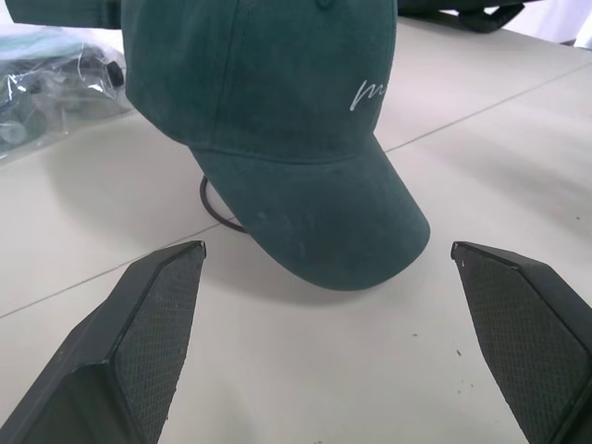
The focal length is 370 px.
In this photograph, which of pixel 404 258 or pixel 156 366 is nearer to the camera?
pixel 156 366

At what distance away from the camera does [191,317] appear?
9.1 centimetres

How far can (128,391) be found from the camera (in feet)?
0.197

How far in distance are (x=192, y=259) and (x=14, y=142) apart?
1.167 ft

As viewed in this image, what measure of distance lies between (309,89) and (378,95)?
0.151ft

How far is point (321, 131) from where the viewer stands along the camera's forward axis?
0.628 feet

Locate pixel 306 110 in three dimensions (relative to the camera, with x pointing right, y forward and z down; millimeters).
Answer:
(6, 182, -57)

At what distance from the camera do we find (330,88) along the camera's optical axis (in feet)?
0.590

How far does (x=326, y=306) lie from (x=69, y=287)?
0.527 ft

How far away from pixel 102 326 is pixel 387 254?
0.558 ft

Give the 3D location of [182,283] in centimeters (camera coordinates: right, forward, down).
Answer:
(-2.6, 8.5, 1.4)

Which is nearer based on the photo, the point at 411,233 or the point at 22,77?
the point at 411,233

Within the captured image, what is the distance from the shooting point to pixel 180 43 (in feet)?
0.542

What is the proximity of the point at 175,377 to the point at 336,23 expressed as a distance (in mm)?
159

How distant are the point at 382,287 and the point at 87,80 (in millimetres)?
349

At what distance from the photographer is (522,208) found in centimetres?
29.2

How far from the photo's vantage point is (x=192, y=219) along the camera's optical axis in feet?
0.908

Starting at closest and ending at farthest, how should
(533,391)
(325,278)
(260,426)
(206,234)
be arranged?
(533,391) < (260,426) < (325,278) < (206,234)

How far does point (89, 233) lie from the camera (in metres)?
0.264

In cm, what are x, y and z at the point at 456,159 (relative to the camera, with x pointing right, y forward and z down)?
(15.3, 34.4, -6.1)

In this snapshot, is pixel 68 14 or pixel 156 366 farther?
pixel 68 14

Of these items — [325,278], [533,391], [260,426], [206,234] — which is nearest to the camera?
[533,391]

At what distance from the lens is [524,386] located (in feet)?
0.237
